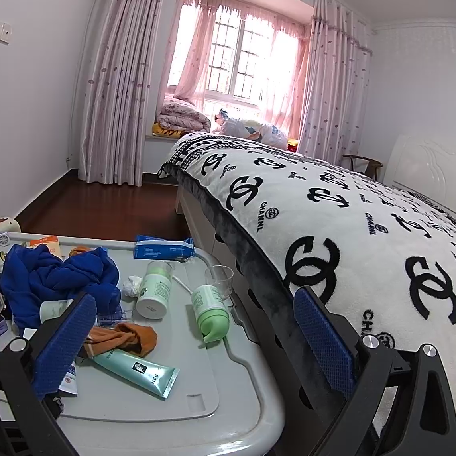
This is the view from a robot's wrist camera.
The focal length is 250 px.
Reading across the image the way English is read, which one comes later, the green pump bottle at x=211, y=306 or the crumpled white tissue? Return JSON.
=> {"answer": "the green pump bottle"}
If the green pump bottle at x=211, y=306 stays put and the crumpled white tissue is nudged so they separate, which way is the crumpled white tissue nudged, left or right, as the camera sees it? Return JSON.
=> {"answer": "left"}
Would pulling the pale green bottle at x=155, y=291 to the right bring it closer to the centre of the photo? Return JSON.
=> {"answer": "yes"}
